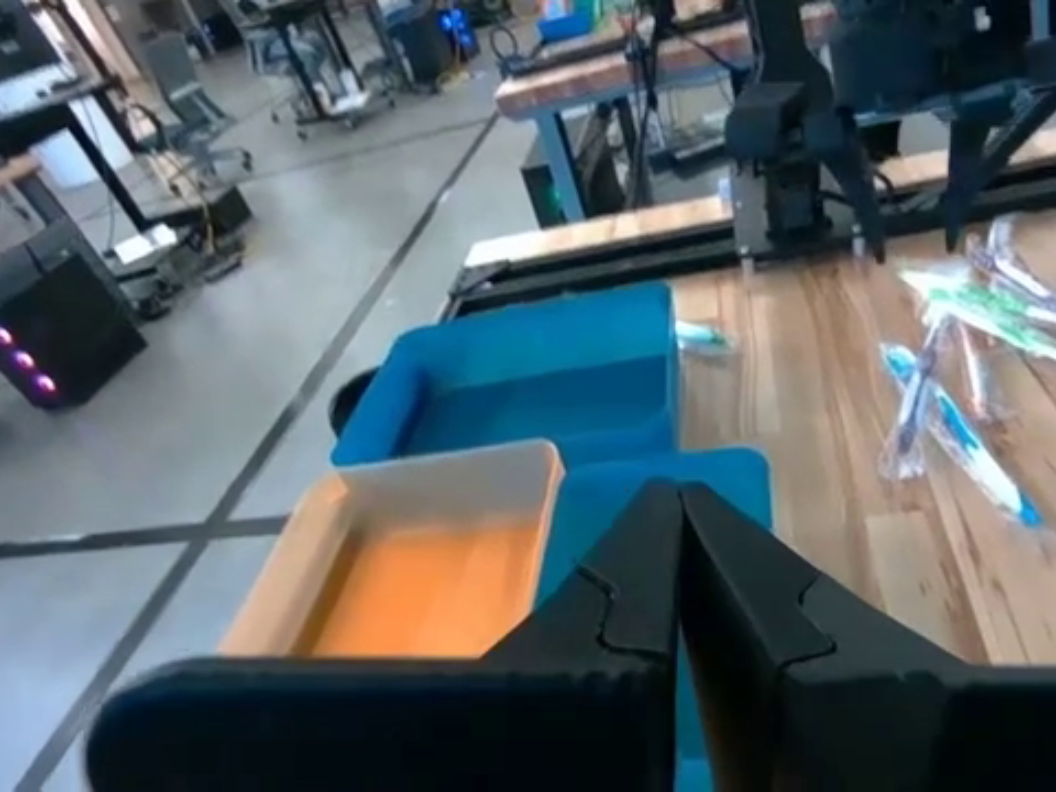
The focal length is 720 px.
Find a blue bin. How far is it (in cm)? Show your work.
Position in the image: (555, 370)
Edge pixels: (350, 417), (676, 364)
Span in pixels = √((676 − 350)² + (417 − 364)²) = 330 px
Physical span ≈ 27.4 cm
Depth = focal length × physical span ÷ span in pixels = 720 × 27.4 ÷ 330 = 59.8 cm
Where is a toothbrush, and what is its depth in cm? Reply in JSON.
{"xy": [955, 436], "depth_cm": 47.0}
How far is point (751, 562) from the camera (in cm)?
7.8
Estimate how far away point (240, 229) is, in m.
4.472
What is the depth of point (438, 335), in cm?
65.9
